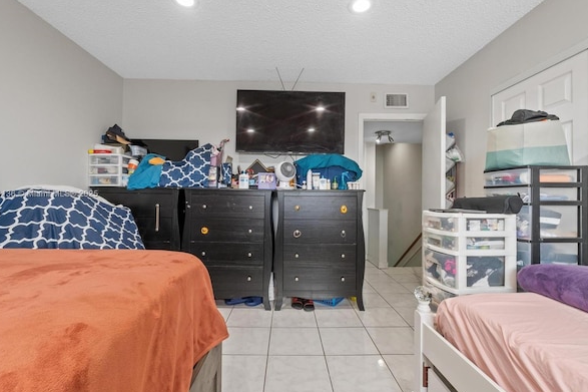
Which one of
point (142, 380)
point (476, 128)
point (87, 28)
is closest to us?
point (142, 380)

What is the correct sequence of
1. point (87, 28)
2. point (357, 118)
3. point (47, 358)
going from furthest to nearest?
point (357, 118) > point (87, 28) > point (47, 358)

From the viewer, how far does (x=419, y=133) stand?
4704 mm

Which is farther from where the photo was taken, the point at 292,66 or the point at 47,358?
the point at 292,66

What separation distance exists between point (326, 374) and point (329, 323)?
0.63 metres

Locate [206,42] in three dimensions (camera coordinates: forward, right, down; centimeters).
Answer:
(227, -79, -138)

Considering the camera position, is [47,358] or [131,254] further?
[131,254]

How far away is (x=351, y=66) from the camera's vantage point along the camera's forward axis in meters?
2.66

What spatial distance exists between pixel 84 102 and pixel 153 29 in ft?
3.35

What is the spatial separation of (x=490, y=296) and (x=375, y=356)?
3.10 ft

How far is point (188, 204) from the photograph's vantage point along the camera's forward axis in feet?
7.85

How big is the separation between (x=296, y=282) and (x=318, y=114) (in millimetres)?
1793

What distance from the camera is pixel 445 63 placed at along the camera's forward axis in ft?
8.65

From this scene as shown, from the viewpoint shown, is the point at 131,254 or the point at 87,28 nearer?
the point at 131,254

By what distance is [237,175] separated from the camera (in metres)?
2.68

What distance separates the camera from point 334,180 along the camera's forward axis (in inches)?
100

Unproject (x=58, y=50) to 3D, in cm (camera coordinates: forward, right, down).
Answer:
(212, -200, -123)

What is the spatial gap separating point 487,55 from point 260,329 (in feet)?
10.3

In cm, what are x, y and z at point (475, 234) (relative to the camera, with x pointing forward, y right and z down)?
(136, 96, 20)

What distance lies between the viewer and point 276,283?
237cm

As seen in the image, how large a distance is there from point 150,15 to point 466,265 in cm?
276

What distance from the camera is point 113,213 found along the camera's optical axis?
206cm

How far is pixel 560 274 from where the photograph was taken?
1.04 m
